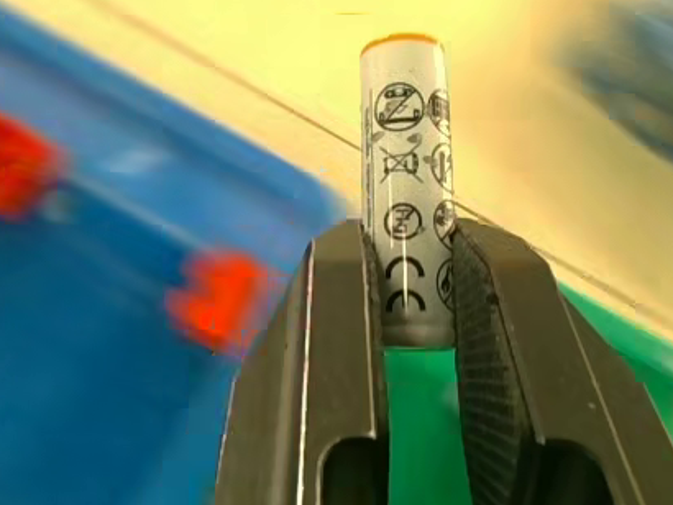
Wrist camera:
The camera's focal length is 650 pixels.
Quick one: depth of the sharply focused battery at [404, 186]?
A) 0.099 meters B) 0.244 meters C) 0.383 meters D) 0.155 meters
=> A
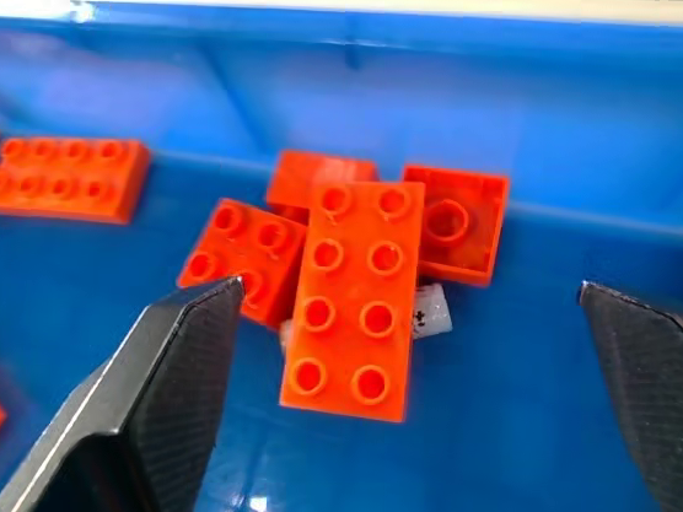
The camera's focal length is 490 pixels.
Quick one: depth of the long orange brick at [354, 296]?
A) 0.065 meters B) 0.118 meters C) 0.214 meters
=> B
